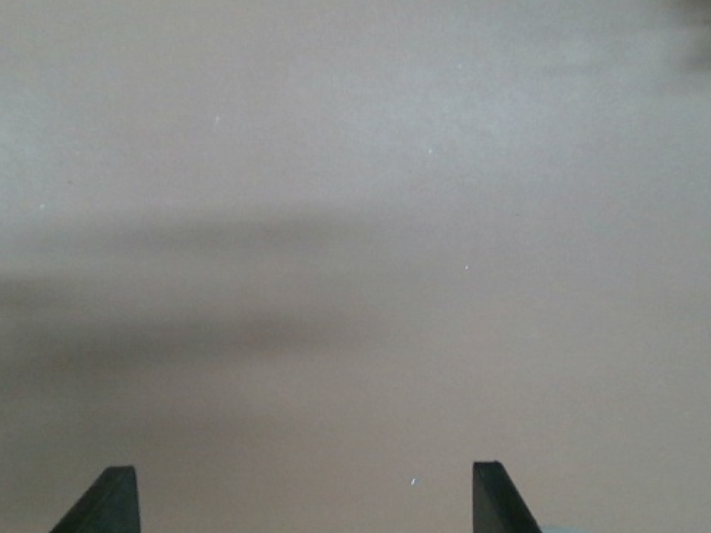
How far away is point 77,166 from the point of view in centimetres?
51.7

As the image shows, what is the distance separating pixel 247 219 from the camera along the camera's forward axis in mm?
524

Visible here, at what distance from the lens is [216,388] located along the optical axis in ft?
1.82

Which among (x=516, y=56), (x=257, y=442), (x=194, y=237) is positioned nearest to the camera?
(x=516, y=56)

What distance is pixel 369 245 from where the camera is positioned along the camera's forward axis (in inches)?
20.70

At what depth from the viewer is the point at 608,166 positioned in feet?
1.67

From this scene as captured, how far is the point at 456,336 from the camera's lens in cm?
54.1

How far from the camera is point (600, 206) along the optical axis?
516 mm

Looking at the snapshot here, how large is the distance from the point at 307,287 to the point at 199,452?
0.674ft

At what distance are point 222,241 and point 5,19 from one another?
0.27 meters

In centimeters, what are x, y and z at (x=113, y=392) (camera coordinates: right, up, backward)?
(-24.0, -12.5, -55.8)

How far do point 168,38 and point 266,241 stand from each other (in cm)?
19.8

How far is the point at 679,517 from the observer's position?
22.49 inches

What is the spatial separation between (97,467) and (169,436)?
0.09 meters

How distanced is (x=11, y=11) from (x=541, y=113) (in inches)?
18.81

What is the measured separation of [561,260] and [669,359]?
0.470 ft

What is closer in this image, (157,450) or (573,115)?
(573,115)

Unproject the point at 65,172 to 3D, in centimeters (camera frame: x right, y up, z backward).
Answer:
(-26.8, 8.7, -51.9)

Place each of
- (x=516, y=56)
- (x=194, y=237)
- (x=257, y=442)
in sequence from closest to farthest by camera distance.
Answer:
(x=516, y=56) → (x=194, y=237) → (x=257, y=442)

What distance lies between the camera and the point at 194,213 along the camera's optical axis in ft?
1.72

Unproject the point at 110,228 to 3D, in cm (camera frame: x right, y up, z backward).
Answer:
(-22.9, 3.6, -52.7)

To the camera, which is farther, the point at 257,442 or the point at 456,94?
the point at 257,442
